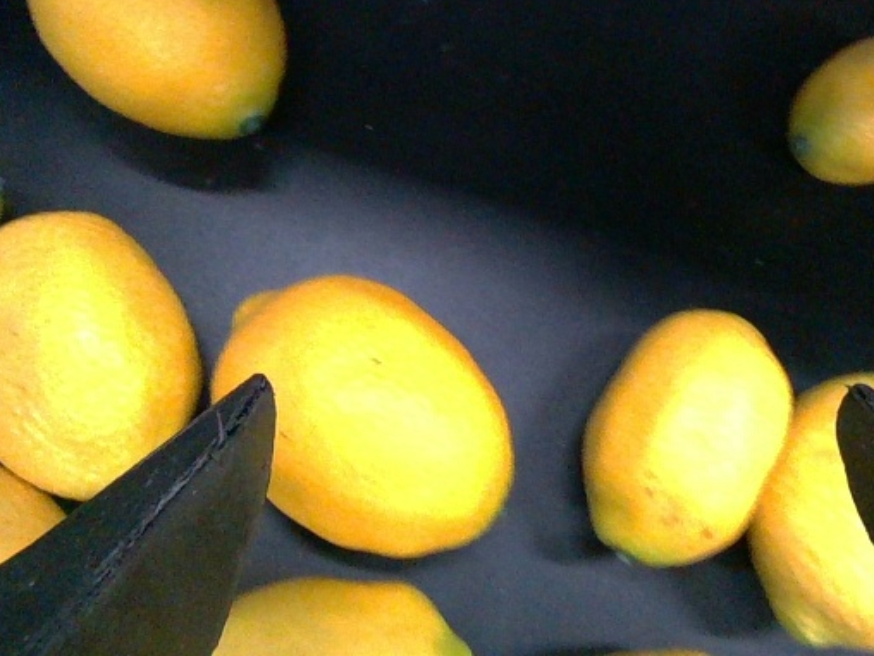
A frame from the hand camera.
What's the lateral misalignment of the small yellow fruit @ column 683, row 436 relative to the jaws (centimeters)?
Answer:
Right 4.3cm
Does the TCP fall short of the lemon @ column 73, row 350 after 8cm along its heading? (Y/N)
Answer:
N
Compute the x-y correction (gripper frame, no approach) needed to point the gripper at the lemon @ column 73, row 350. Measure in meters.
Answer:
Left 0.112m / down 0.034m
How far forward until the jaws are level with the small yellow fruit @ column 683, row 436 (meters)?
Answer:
Roughly 0.063m
